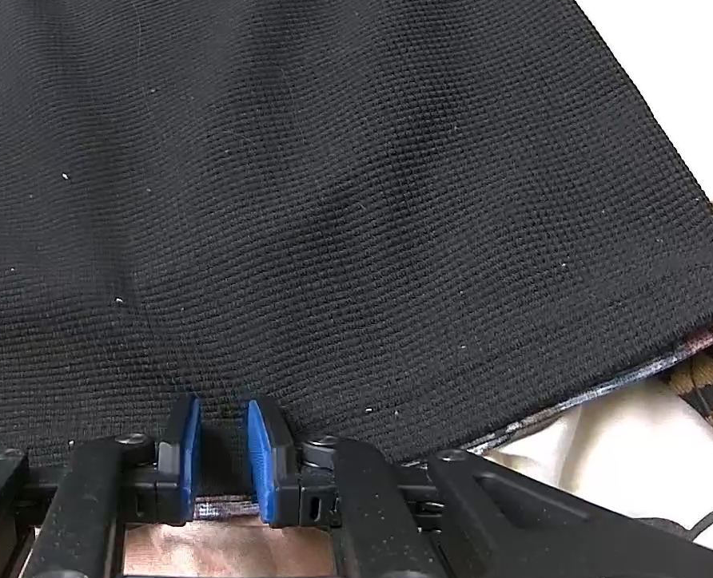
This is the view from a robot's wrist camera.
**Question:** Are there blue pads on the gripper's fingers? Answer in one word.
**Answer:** Yes

**Question:** Estimate how far pixel (635, 499) lies from the black knit garment at (211, 117) in the physical scene. Answer in a sentence.
**Answer:** That's roughly 17.9cm.

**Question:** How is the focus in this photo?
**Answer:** Mostly sharp and clear

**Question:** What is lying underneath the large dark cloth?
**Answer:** Other pieces of fabric

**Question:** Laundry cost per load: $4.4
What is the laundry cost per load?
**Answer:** The laundry cost is $4.4 per load.

